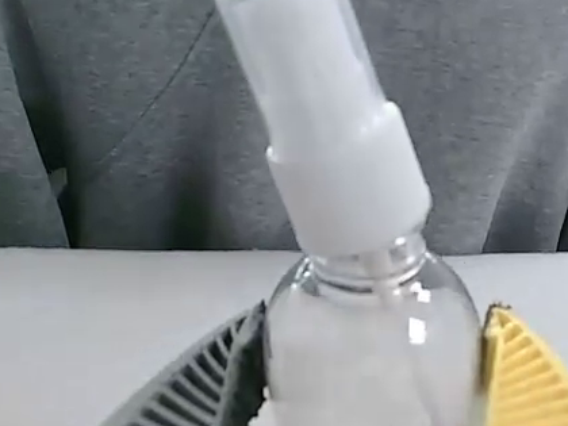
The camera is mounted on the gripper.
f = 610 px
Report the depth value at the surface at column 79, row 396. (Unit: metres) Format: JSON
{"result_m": 0.328}
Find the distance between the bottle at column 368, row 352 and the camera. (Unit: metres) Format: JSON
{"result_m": 0.102}
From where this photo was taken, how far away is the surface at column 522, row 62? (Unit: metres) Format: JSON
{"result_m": 0.365}
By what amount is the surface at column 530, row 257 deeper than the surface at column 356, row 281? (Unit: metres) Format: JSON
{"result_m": 0.336}
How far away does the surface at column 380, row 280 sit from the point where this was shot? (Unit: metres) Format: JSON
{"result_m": 0.099}
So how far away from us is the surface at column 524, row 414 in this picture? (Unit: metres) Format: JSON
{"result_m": 0.093}
